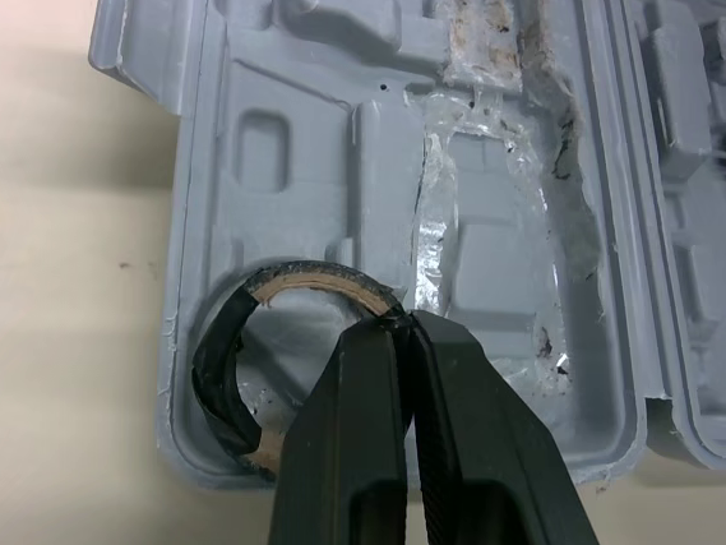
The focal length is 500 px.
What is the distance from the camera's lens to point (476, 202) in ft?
0.483

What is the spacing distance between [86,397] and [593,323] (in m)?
0.133

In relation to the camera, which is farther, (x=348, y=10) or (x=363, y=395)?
(x=348, y=10)

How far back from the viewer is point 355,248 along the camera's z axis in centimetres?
12.9

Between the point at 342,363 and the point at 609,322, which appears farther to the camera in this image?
the point at 609,322

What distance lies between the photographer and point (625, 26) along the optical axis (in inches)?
6.56

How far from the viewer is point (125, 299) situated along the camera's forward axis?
121mm

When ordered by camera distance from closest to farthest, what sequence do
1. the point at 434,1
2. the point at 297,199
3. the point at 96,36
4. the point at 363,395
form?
the point at 363,395 → the point at 96,36 → the point at 297,199 → the point at 434,1

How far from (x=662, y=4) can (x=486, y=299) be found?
5.25 inches

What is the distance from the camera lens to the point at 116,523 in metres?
0.109

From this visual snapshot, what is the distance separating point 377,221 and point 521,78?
7.6cm

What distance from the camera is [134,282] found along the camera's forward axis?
0.401ft

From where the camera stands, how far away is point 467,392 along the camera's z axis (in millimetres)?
71

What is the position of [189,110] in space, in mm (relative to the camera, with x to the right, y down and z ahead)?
(-41, -38, 118)

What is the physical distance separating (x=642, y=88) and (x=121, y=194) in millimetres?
161

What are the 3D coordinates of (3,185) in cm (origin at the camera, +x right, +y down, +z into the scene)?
(-8.8, -2.1, 12.1)

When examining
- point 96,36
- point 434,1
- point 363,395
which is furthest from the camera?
point 434,1

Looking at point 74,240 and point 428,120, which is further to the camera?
point 428,120

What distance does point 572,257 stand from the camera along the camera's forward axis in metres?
0.150

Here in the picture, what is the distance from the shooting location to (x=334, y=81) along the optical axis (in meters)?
0.142

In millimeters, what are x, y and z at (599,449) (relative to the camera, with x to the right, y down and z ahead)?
(61, 46, 128)

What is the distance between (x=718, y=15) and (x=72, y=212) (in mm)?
240
